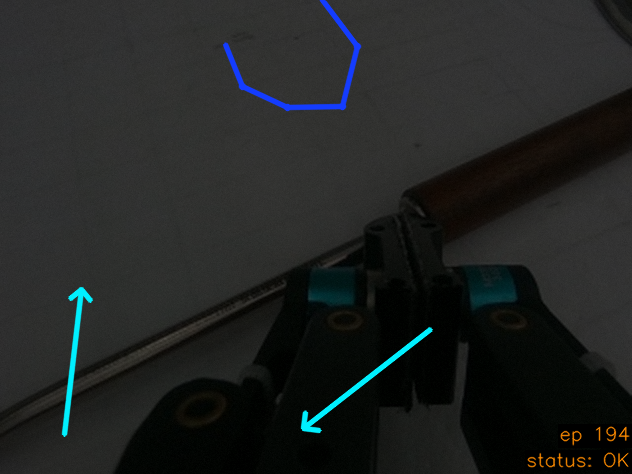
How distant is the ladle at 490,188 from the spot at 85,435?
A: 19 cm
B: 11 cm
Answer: B
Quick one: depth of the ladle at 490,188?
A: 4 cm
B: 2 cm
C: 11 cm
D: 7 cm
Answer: C
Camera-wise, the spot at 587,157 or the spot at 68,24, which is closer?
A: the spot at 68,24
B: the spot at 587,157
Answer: B
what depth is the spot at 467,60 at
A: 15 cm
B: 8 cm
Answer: A
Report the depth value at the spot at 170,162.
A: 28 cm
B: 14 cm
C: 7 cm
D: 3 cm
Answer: B
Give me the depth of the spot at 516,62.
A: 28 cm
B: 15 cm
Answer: B
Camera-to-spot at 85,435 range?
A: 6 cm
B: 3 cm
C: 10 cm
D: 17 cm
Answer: C
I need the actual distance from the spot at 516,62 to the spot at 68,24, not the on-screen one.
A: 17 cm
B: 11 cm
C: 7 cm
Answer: A
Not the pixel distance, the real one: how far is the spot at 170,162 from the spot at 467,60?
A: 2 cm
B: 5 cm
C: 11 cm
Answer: C
